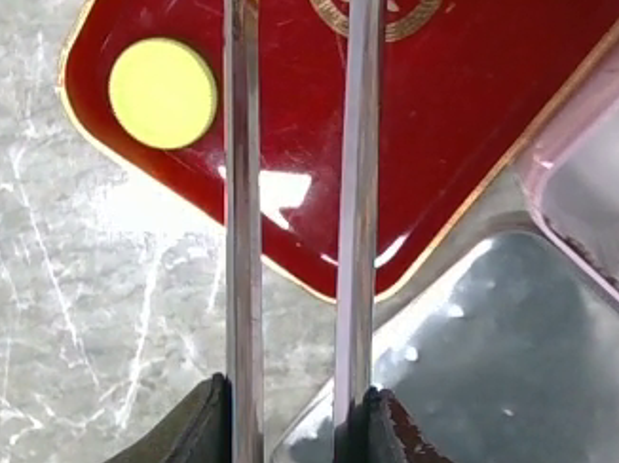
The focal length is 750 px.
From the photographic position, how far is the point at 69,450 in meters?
0.396

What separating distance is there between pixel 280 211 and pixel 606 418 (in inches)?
7.38

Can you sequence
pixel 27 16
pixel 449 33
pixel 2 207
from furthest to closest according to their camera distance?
pixel 2 207
pixel 27 16
pixel 449 33

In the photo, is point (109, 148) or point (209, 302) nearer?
point (109, 148)

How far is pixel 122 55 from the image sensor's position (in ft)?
1.017

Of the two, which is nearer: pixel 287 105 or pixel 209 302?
pixel 287 105

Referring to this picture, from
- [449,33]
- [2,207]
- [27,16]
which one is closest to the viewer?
[449,33]

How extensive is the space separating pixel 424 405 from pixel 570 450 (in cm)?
7.8

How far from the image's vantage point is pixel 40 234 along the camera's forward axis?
0.354 m

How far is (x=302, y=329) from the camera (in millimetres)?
354

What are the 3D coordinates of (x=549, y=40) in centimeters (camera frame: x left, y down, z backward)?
(-9.4, -7.4, -29.6)

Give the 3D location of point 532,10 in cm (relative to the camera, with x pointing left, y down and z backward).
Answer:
(-8.6, -8.5, -29.4)

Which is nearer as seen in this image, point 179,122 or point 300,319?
point 179,122

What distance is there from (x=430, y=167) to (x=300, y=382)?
0.124 meters

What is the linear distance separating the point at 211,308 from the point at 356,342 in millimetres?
230

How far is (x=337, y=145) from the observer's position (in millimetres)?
321

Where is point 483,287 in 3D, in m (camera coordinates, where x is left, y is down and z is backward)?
(-0.079, 0.026, -0.336)

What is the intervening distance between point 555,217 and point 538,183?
0.099 feet

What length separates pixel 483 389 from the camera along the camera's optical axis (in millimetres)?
353

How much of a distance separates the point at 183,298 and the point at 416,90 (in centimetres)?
14.5

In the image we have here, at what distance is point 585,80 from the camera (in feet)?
0.929

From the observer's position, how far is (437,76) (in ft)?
1.004

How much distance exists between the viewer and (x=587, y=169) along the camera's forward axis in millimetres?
297
